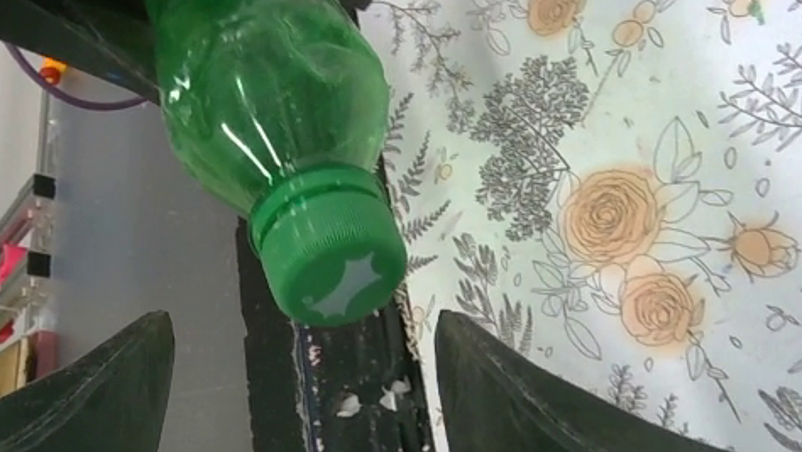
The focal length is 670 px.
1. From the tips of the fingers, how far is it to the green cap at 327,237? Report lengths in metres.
0.027 m
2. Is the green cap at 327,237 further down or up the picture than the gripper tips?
up
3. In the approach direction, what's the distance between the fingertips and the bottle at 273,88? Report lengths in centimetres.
4.4 cm
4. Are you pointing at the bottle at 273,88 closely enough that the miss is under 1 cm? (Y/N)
N
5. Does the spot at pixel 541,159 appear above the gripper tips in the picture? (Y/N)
Y
